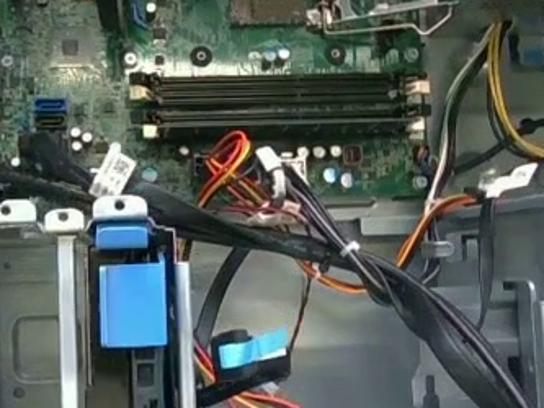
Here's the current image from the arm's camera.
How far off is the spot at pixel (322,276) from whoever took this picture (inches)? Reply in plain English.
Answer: About 14.0 inches.
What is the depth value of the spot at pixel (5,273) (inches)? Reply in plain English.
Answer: Maybe 13.3 inches.
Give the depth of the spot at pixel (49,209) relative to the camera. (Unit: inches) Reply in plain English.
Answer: Depth: 13.0 inches.
